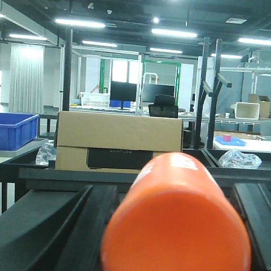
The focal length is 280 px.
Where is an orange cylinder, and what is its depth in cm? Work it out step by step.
Pixel: (177, 225)
Endpoints: (115, 211), (236, 211)
Apparent size = 236 − 115 = 121 px
Real size ≈ 3.6 cm
Distance = focal length × real size ÷ apparent size = 280 × 3.6 ÷ 121 = 8.3 cm
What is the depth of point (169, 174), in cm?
9.7
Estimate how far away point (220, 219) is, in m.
0.081
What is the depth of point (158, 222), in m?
0.082
